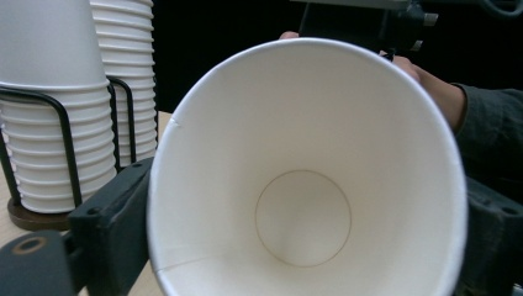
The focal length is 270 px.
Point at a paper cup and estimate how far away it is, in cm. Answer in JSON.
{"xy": [305, 185], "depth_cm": 11.9}
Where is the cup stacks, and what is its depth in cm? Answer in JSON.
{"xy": [68, 105], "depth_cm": 22.7}
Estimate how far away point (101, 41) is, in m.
0.278
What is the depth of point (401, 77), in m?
0.068
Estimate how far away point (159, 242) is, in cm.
7.1
